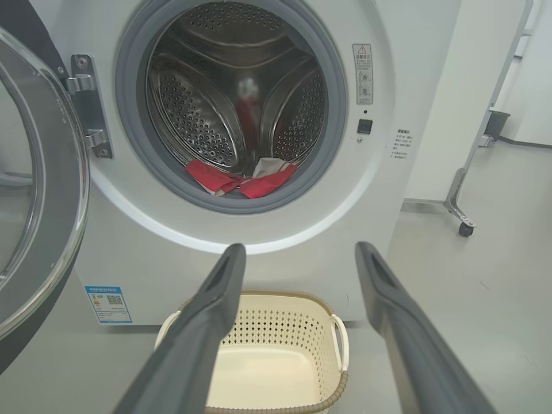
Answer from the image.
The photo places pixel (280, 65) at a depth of 27.7 in.
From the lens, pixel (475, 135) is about 42.9 in away.
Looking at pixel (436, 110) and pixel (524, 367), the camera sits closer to pixel (524, 367).
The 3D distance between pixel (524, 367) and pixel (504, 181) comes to 65.3 in.
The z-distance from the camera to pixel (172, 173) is 18.7 in.
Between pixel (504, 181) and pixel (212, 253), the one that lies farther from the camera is pixel (504, 181).
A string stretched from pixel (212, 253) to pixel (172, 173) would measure 6.2 in.
